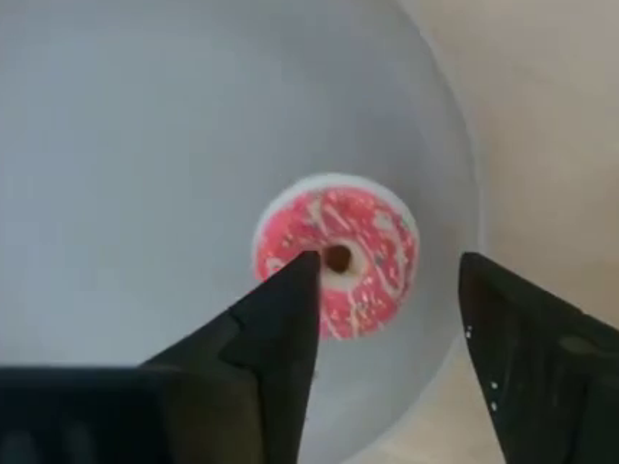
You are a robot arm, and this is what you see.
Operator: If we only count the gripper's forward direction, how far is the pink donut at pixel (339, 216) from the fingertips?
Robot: 1.9 centimetres forward.
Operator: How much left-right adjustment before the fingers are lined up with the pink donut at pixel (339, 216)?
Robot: About 1.3 centimetres left, I think.
